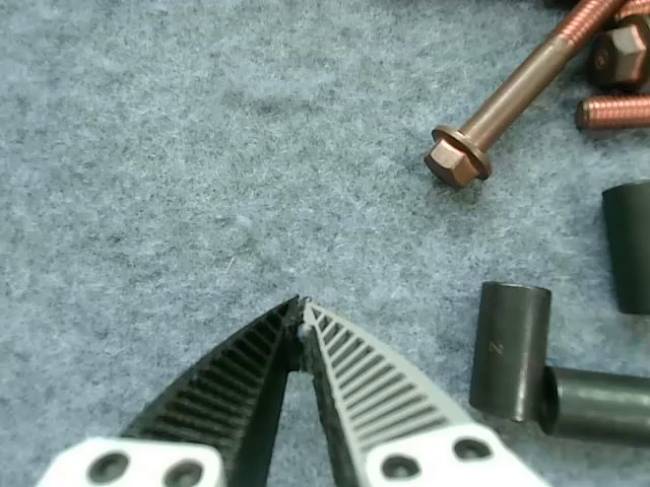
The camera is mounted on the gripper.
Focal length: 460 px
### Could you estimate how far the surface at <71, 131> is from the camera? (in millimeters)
Approximately 157 mm.

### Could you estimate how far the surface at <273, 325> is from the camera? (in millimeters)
Approximately 118 mm.

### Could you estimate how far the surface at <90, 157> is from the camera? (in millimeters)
Approximately 155 mm.

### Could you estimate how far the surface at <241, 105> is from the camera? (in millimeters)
Approximately 150 mm.

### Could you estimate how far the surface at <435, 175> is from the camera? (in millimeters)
Approximately 139 mm.

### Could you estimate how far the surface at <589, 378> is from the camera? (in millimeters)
Approximately 115 mm.

